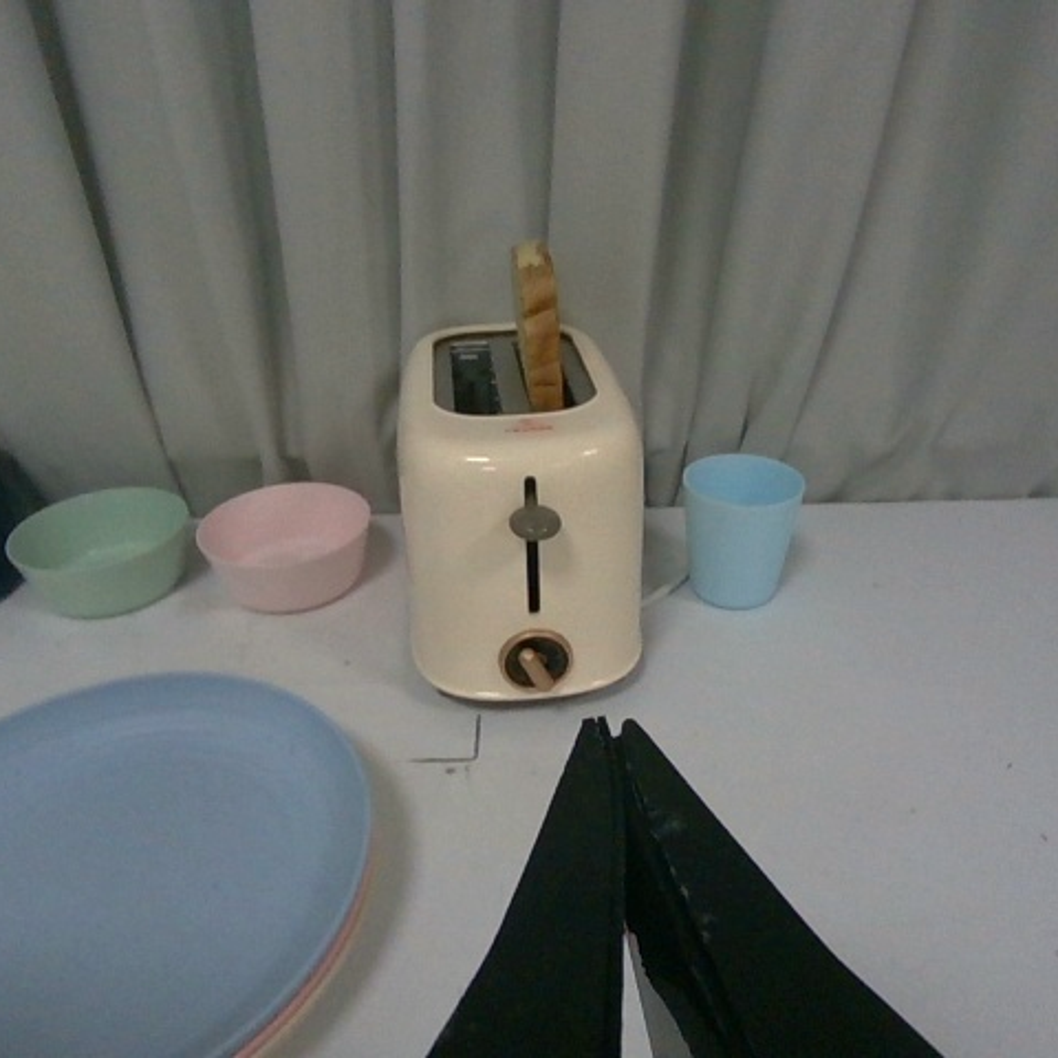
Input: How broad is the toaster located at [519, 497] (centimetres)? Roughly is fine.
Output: Just about 12 centimetres.
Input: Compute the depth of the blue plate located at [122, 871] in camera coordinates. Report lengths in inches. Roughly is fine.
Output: Around 16 inches.
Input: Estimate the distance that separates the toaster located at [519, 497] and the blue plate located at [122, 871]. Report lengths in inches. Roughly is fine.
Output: It comes to 10 inches.
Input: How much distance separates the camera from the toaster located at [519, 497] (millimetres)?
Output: 431 millimetres from the camera.
